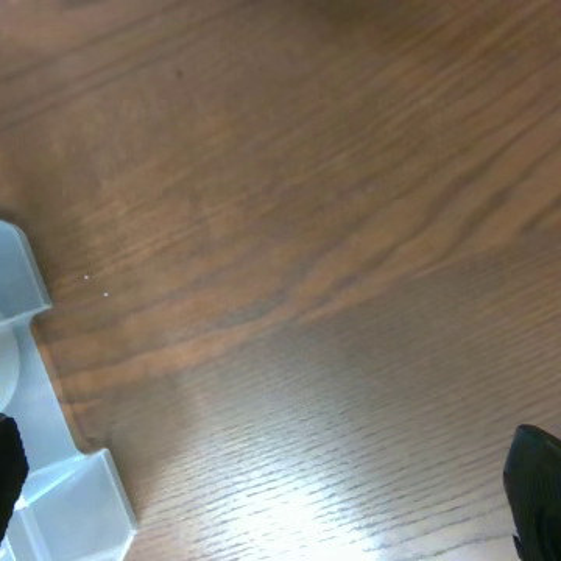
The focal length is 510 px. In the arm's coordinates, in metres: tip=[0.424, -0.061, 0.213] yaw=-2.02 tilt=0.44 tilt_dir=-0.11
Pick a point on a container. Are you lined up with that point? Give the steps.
Container: at (77, 529)
Where the gripper would land: (314, 328)
Error right in the image ≈ -0.160 m
Error up in the image ≈ -0.143 m
Image right, in the arm's axes = (cos(yaw), sin(yaw)) = (cos(-2.02), sin(-2.02)) = (-0.434, -0.901)
Image up, in the arm's axes = (-sin(yaw), cos(yaw)) = (0.901, -0.434)
Move = error right · image right + error up · image up = -0.160 · (-0.434, -0.901) + (-0.143) · (0.901, -0.434) = (-0.059, 0.206) m
Target = tip + move = (0.424, -0.061) + (-0.059, 0.206) = (0.365, 0.145) m
Length of the move = √((-0.059)² + 0.206²) = 0.214 m
Lined up (within 0.02 m)? 0.214 ≥ 0.02, so no
